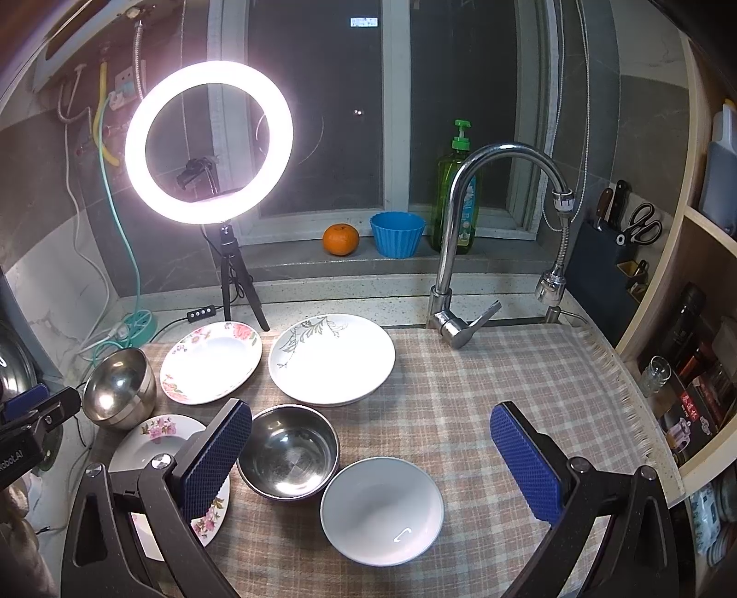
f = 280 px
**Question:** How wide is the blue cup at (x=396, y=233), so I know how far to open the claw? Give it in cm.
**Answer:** Around 9.7 cm

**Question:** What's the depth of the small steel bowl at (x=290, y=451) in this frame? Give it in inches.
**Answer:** Around 11.8 in

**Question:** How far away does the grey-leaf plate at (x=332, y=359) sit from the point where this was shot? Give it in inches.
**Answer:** Around 16.9 in

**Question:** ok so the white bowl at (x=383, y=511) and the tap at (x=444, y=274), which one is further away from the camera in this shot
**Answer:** The tap

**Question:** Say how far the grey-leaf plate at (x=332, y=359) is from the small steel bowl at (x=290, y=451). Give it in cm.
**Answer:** Around 16.4 cm

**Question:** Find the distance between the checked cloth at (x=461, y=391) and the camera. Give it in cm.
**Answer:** Around 38.0 cm

